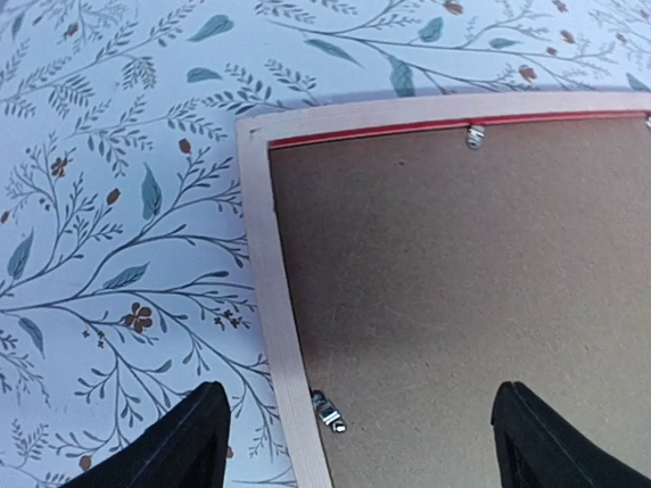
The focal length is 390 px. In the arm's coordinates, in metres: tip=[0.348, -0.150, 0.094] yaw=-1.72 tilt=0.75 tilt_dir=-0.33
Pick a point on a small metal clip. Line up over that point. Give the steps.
Small metal clip: pixel (324, 408)
Spot straight below the gripper: (333, 368)
Gap right in the image ≈ -0.005 m
Gap up in the image ≈ -0.020 m
Image right, in the arm's axes = (cos(yaw), sin(yaw)) = (cos(-1.72), sin(-1.72)) = (-0.149, -0.989)
Image up, in the arm's axes = (-sin(yaw), cos(yaw)) = (0.989, -0.149)
Move = gap right × image right + gap up × image up = -0.005 × (-0.149, -0.989) + (-0.020) × (0.989, -0.149) = (-0.019, 0.008) m
Goal = tip + move = (0.348, -0.150) + (-0.019, 0.008) = (0.329, -0.142) m
Length of the move = √((-0.019)² + 0.008²) = 0.021 m
Lined up already (within 0.02 m)? 0.021 ≥ 0.02, so no
